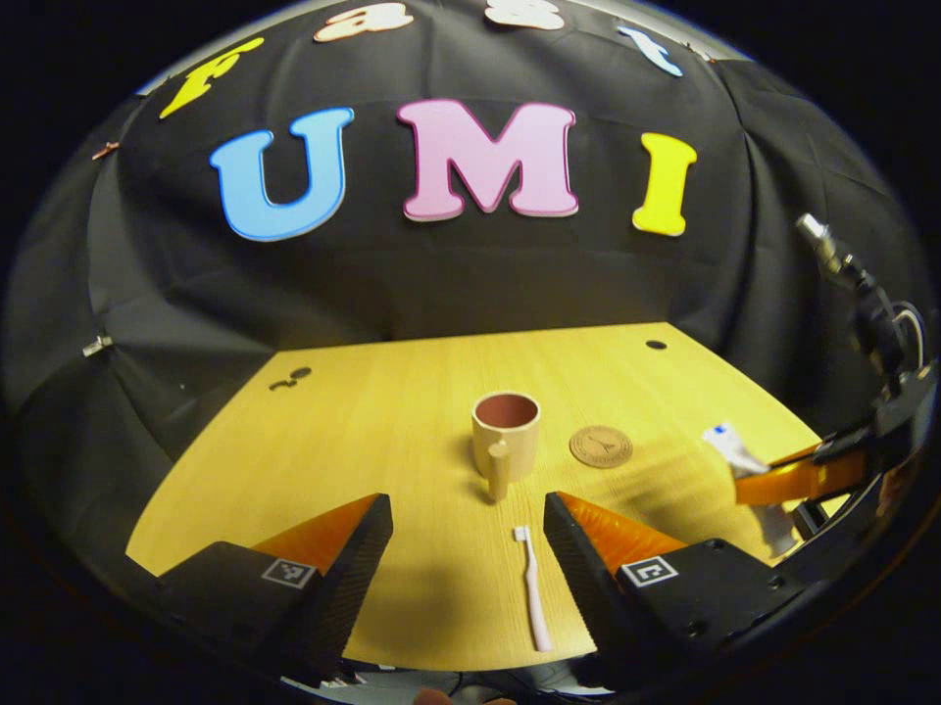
Query: How wide is the beige cup, for grasping purposes?
A. 7 cm B. 3 cm
Result: A
